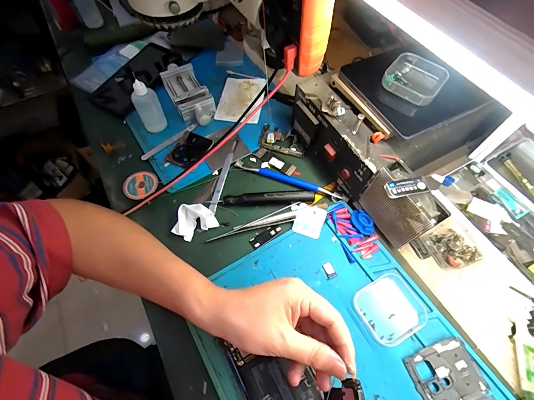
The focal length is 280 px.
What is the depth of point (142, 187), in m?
0.38
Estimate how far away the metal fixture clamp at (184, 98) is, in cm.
45.6
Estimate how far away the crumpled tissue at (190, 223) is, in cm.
35.8
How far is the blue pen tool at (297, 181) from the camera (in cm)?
39.7
